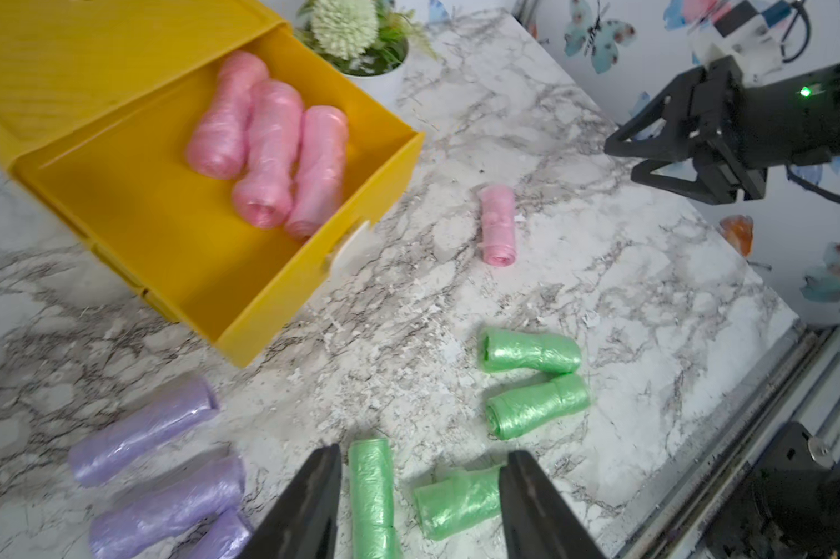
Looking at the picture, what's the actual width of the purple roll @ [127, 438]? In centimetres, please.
3.2 cm
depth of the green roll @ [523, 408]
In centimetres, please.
36.7 cm
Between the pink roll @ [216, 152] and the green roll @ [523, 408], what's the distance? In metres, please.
0.339 m
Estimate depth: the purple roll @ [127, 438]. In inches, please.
11.9 in
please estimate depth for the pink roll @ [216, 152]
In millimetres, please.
258 mm
